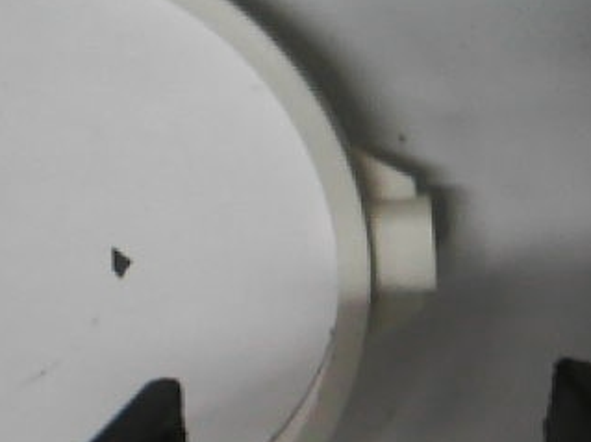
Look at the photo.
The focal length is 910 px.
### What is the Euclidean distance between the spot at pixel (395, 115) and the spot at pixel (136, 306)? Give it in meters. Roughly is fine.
0.07 meters

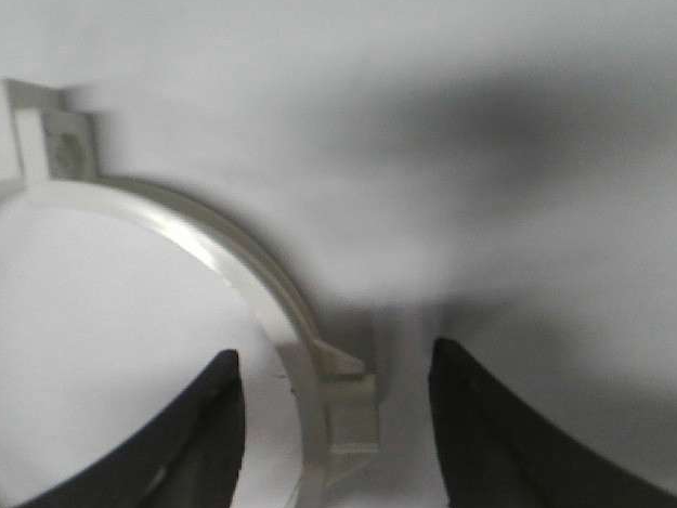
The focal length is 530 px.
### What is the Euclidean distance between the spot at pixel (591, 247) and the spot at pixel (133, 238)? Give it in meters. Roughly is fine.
0.11 meters

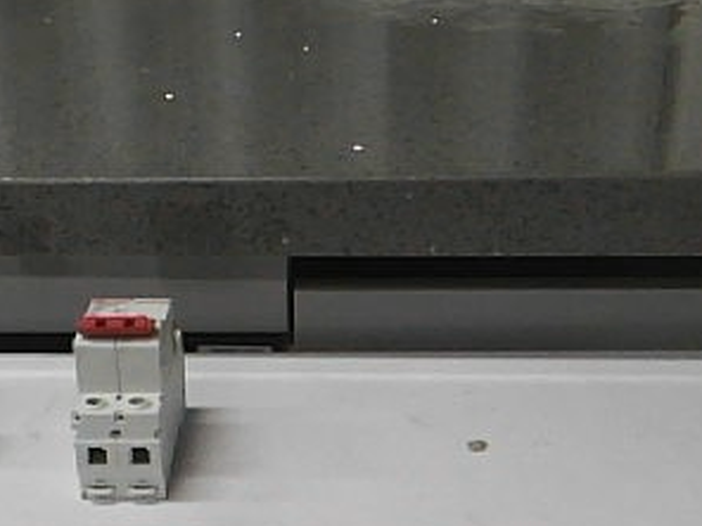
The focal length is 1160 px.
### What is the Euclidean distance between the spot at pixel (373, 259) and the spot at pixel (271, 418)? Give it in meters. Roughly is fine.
0.12 meters

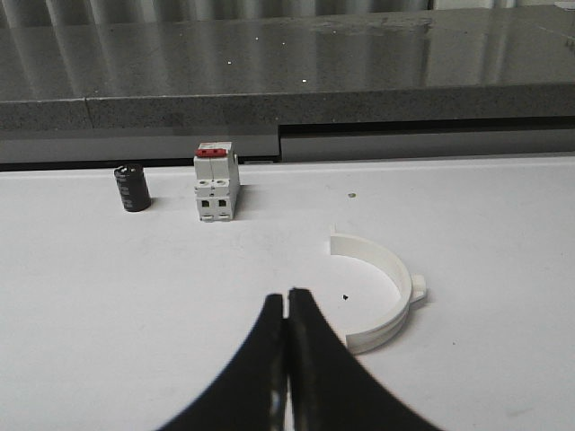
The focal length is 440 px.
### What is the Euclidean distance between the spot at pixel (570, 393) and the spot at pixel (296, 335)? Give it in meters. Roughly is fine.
0.28 meters

